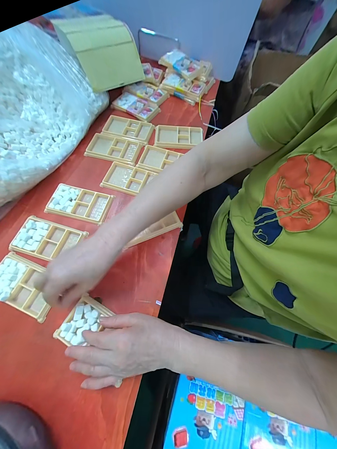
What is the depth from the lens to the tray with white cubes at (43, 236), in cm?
34.2
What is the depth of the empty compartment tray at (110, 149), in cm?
44.6
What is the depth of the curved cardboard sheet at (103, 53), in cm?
47.7
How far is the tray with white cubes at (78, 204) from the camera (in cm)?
37.6
